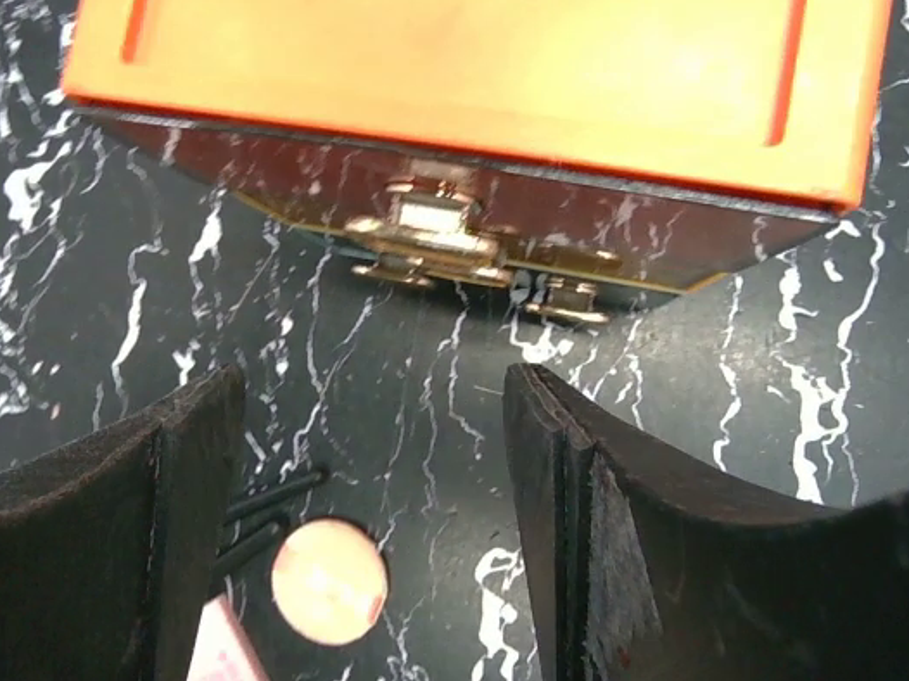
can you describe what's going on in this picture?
a gripper with two dark jaws is over a black surface with white marble-like veins. an orange-topped box with shiny metal fittings on its side sits at the top. near the left jaw there's a round pale pinkish-orange item, a couple of thin dark sticks and part of a pink object.
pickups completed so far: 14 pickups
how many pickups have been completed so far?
14 pickups have been completed so far.
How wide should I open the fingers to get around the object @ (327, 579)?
6.0 centimetres
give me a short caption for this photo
open gripper near an orange-topped box
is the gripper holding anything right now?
no, the jaws look empty
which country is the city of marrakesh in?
marrakesh is in morocco.
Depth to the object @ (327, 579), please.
33.7 centimetres
